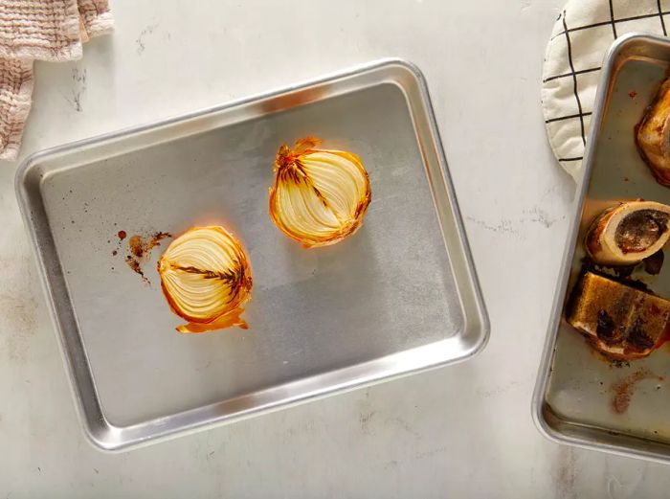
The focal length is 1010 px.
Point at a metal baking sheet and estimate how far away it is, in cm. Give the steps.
Pixel: (292, 289)
Edge pixels: (51, 301), (457, 216)
Size in pixels = sqrt((457 - 51)**2 + (301 - 216)**2) = 415 px
Real size ~ 33.9 cm
Depth = focal length * real size / size in pixels = 1010 * 33.9 / 415 = 82.5 cm
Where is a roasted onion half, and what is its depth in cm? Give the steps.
Pixel: (318, 193)
Edge pixels: (299, 140), (336, 241)
Size in pixels = sqrt((336 - 299)**2 + (241 - 140)**2) = 108 px
Real size ~ 8.6 cm
Depth = focal length * real size / size in pixels = 1010 * 8.6 / 108 = 80.4 cm
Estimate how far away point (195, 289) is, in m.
0.80
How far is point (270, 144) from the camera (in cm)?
82.4
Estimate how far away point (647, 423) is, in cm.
80.1
